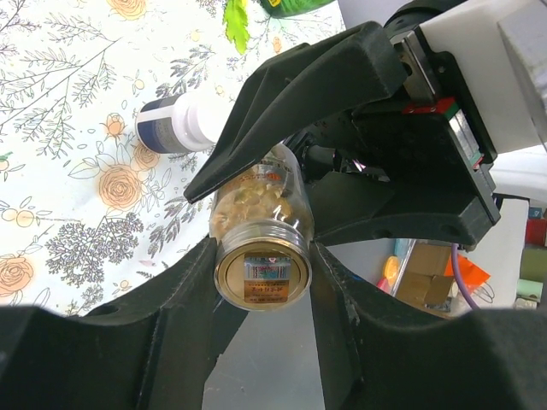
i need the depth for the spot at pixel (55, 112)
I need it in inches. Roughly is fine. -> Approx. 10 inches
What's the camera's distance to the spot at pixel (490, 60) (inches)? Roughly is fine. -> Approx. 4 inches
I want to know how far the spot at pixel (526, 278) is from the camera. I need it in inches. Roughly is fine. -> Approx. 92 inches
Is the spot at pixel (448, 95) nearer than 3 inches to the camera or not? (Y/N) -> N
Range to the spot at pixel (82, 120) (inches)? Roughly is fine. -> Approx. 11 inches
In this image, is the spot at pixel (518, 291) over 210 inches away from the camera? (Y/N) -> N
